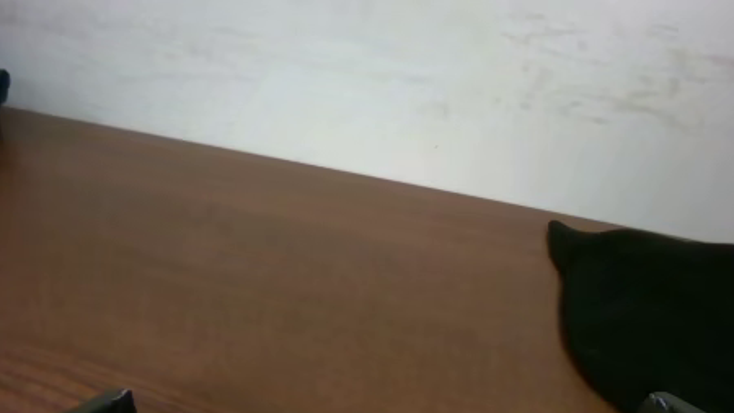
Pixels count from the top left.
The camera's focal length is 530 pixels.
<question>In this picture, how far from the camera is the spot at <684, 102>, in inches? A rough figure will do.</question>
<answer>approx. 21in</answer>
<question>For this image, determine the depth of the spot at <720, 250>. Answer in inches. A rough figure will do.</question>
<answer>approx. 19in</answer>
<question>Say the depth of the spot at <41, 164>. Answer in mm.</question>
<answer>approx. 605mm</answer>
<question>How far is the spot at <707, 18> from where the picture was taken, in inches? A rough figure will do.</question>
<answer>approx. 20in</answer>
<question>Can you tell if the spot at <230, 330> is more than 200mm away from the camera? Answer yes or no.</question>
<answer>yes</answer>
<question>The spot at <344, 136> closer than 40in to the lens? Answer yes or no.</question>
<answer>yes</answer>
